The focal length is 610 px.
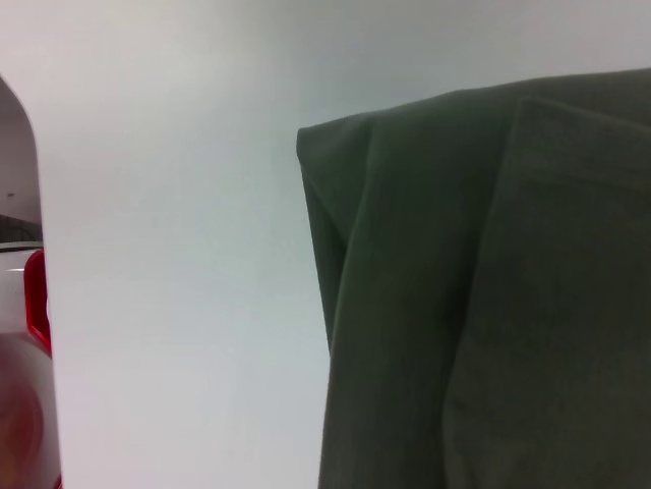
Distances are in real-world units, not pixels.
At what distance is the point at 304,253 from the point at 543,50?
0.400 ft

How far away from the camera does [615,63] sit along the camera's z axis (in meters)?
0.238

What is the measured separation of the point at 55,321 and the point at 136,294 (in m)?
0.035

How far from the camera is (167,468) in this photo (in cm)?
24.1

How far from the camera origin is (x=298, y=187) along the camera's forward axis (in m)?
0.247

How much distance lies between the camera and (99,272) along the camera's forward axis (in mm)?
252

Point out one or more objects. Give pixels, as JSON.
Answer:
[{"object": "shirt", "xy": [489, 306]}]

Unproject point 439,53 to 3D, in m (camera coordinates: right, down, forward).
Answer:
(0.043, -0.076, 0.245)

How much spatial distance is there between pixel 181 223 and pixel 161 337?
0.152ft

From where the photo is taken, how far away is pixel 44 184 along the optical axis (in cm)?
25.8

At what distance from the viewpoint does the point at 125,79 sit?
25.8 cm

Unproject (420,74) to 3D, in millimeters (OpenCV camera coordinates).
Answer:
(35, -68, 246)

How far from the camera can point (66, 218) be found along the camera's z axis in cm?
25.5

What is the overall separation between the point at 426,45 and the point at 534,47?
0.041 metres

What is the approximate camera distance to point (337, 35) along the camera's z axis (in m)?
0.251
